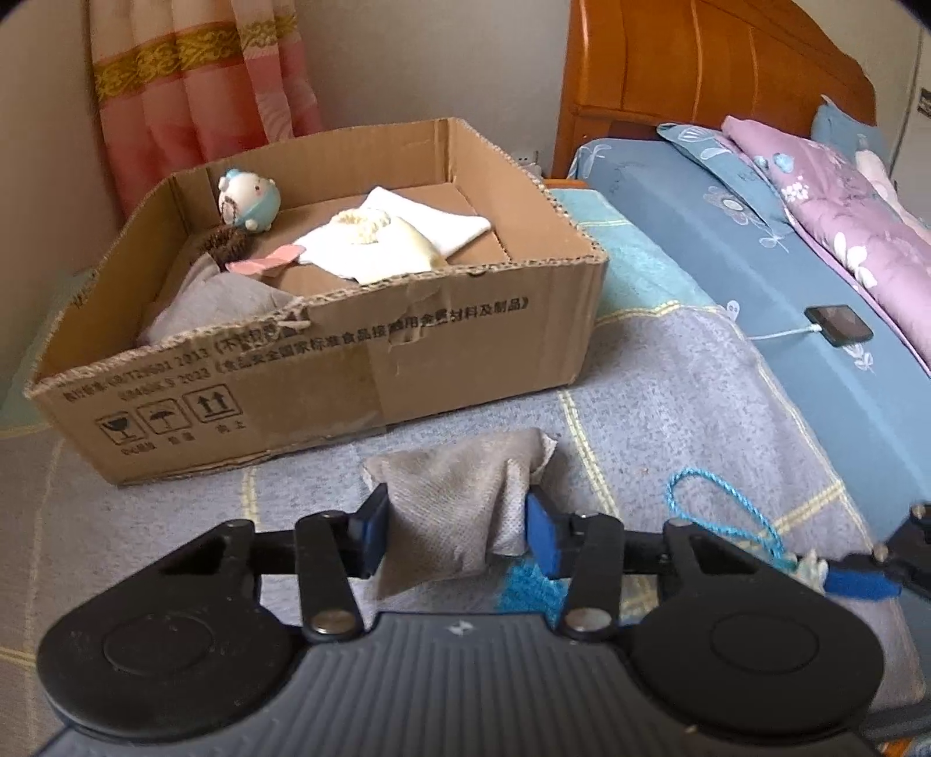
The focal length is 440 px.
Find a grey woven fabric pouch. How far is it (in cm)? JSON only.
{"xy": [460, 513], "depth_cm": 13.4}
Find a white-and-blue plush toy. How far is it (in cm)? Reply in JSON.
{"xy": [251, 201], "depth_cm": 26.6}
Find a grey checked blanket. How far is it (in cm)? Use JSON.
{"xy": [670, 408], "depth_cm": 20.8}
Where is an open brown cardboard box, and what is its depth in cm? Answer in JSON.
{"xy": [361, 361], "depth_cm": 15.9}
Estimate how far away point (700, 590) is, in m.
0.060
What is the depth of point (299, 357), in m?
0.148
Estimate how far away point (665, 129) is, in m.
0.846
